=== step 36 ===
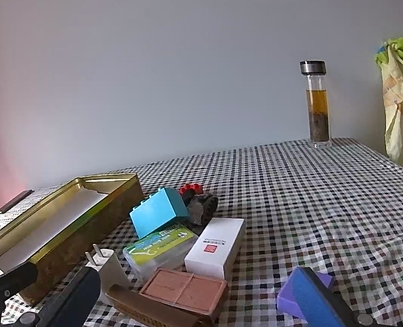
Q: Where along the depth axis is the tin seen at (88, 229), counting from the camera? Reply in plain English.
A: The depth is 28.5 cm.
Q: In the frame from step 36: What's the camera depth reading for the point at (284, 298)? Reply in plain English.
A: Its depth is about 14.7 cm.
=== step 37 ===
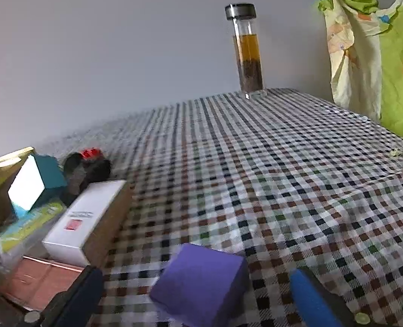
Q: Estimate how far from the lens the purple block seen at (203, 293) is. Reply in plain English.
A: Looks like 9.1 cm.
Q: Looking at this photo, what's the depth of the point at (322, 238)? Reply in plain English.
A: Estimated at 12.7 cm.
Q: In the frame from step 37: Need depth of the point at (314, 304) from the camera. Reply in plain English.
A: Maybe 7.2 cm.
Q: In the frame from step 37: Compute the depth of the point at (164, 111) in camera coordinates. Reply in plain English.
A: I'd say 49.3 cm.
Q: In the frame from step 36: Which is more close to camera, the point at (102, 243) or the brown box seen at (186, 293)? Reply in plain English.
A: Closer: the brown box seen at (186, 293)
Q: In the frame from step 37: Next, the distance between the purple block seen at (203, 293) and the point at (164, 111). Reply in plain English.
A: About 44.5 cm, straight-line.
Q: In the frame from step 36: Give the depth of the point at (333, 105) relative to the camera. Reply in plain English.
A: It's about 55.5 cm away.
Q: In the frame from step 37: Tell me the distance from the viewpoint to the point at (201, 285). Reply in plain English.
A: 9.5 cm, roughly.
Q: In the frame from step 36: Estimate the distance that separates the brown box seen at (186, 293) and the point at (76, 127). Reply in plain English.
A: Around 64.0 cm, point to point.
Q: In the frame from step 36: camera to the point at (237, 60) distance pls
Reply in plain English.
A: Looks like 55.1 cm.
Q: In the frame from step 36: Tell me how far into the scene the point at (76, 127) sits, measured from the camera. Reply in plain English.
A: About 64.2 cm.
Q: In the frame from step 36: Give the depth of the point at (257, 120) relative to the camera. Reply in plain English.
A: That's 59.4 cm.
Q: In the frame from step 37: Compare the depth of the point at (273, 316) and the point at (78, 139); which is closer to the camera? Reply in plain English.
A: Should be the point at (273, 316).
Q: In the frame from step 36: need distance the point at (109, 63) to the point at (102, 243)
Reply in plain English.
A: Just about 50.1 cm.
